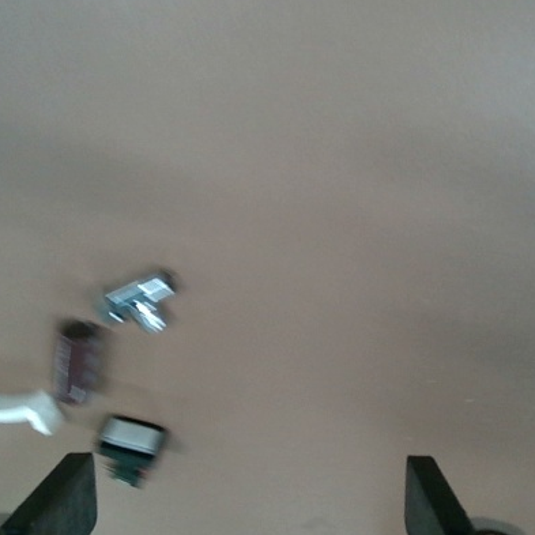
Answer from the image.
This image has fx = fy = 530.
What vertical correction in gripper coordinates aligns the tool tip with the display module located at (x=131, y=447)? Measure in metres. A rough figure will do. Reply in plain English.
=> Move 0.09m down.
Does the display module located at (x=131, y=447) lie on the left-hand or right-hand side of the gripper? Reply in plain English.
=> I'm going with left.
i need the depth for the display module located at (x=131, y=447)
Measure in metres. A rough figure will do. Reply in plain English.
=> It's about 0.42m away.
